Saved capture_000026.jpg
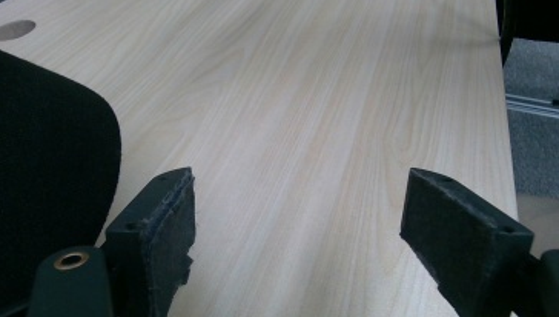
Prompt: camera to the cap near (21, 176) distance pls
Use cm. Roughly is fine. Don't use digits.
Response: Eleven centimetres

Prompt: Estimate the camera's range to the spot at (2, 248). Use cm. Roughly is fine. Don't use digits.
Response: Ten centimetres

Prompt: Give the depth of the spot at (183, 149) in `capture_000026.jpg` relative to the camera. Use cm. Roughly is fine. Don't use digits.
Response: Twenty-five centimetres

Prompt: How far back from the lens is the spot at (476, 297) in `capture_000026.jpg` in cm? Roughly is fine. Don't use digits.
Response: Seven centimetres

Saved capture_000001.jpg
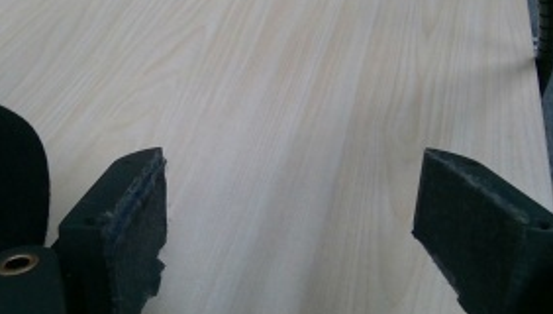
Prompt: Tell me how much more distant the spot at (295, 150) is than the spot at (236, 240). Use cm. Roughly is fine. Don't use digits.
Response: Three centimetres

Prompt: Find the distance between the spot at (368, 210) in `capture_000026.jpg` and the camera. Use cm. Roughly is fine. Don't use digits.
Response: Twenty-one centimetres

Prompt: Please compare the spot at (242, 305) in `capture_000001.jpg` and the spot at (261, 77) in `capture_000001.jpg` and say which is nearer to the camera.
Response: The spot at (242, 305) in `capture_000001.jpg`

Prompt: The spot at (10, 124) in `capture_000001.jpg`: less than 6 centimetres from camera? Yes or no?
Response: No

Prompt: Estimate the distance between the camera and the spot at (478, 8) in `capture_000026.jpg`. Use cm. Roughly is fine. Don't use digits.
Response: Thirty-eight centimetres

